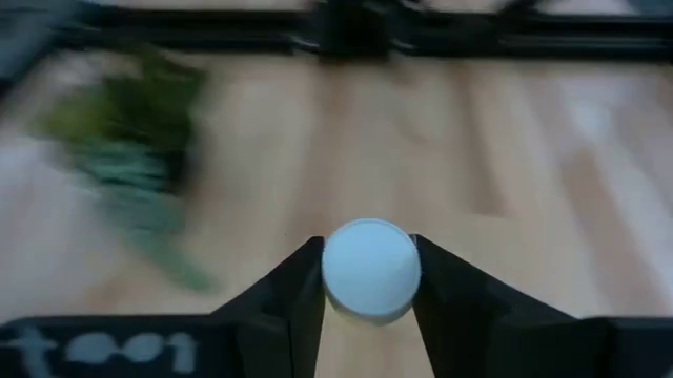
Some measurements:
The width of the white cap is one inch.
